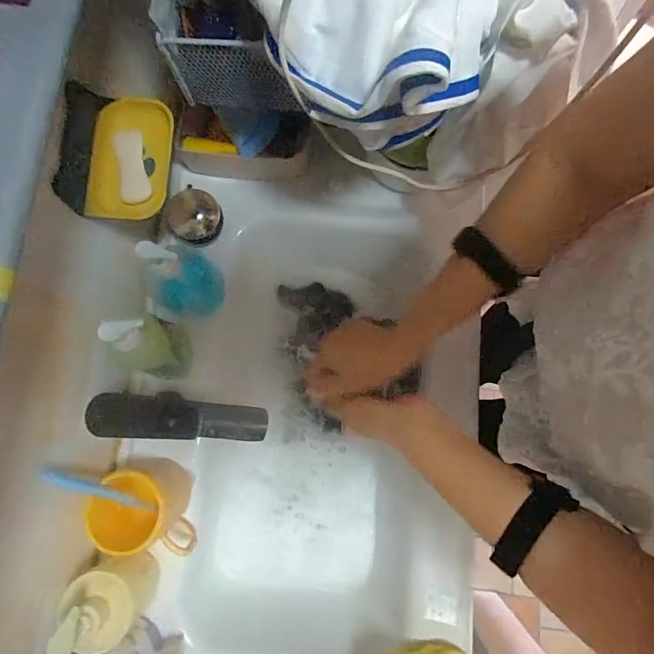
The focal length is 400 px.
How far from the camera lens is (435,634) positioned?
54.0cm

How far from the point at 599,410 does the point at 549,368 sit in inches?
2.27

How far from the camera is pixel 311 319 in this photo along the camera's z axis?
0.670 m

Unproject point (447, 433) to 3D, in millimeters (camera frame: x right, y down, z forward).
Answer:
(117, 104, 391)

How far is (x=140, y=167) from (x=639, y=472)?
1.704 ft

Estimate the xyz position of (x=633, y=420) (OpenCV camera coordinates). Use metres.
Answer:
(0.182, 0.056, 0.238)

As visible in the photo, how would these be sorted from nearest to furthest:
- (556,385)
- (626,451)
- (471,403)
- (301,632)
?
(626,451) < (556,385) < (471,403) < (301,632)

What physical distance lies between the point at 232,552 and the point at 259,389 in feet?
0.774

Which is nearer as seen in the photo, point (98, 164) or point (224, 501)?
point (98, 164)

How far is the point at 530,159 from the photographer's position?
314mm

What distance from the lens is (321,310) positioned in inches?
26.34

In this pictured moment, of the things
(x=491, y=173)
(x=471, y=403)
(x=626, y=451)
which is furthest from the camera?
(x=491, y=173)

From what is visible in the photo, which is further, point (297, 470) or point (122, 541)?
point (297, 470)

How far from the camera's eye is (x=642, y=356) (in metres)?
0.231

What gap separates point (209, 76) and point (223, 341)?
1.190 feet

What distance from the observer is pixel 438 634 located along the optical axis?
0.542 m

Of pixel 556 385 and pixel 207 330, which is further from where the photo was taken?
pixel 207 330

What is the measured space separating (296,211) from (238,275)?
0.436 feet

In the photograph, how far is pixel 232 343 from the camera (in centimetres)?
64.3

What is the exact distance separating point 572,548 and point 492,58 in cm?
39.4

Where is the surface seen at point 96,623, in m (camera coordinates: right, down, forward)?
(-0.240, 0.308, 0.418)

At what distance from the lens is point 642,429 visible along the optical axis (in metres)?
0.232

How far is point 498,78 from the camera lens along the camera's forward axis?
34.1 cm
